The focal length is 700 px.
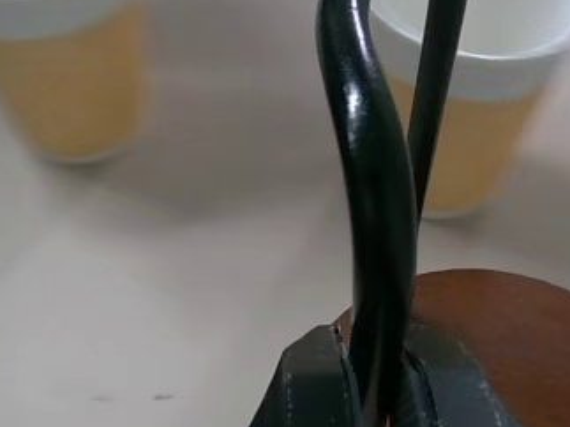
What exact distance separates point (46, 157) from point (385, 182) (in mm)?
240

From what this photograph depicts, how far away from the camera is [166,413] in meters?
0.222

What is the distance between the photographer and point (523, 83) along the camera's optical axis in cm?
22.1

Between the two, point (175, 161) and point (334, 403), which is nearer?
point (334, 403)

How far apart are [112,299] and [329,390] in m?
0.189

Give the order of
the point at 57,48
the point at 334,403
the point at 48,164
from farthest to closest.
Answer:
the point at 48,164
the point at 57,48
the point at 334,403

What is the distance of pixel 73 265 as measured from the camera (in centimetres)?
25.7

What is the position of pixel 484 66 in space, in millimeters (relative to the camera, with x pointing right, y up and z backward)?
(60, 44, -213)

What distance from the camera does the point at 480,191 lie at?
265mm

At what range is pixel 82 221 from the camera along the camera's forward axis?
0.886 ft

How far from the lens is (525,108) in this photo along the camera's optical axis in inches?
9.17

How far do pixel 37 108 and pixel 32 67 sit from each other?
0.019m

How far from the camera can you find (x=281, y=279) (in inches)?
10.04

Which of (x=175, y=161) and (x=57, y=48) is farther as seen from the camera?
(x=175, y=161)

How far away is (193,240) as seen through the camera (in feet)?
0.871

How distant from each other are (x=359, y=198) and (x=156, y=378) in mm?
175

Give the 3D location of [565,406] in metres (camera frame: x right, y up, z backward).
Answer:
(0.068, -0.047, -0.165)

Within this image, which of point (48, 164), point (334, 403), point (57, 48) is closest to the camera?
point (334, 403)

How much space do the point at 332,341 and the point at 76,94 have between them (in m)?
0.198

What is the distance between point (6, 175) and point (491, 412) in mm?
254

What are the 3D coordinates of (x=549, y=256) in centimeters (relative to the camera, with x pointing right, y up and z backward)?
(10.2, -1.7, -26.8)

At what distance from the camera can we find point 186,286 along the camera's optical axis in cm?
25.3
